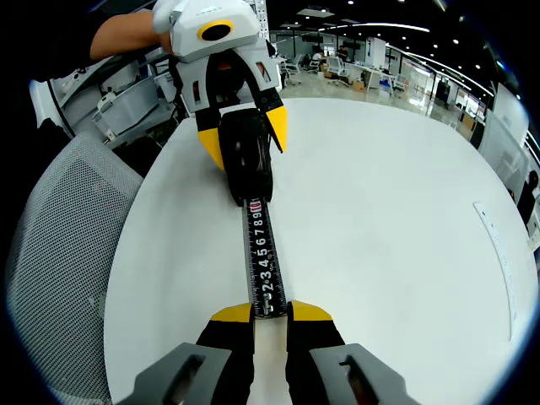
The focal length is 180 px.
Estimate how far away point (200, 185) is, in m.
0.212
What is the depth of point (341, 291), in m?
0.125
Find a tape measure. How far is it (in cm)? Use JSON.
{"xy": [268, 299], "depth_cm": 11.6}
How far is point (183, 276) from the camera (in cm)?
14.3
